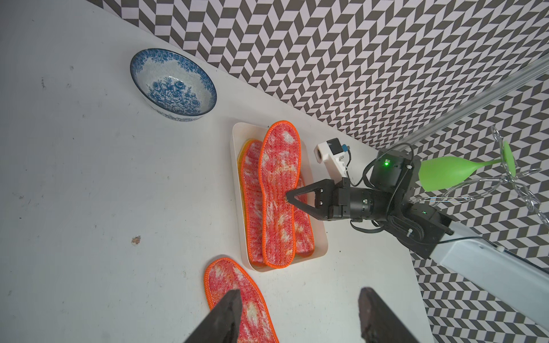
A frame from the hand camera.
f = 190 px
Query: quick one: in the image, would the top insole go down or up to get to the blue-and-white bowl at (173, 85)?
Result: up
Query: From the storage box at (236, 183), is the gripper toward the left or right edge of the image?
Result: right
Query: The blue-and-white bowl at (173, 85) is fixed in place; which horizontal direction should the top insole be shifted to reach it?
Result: left
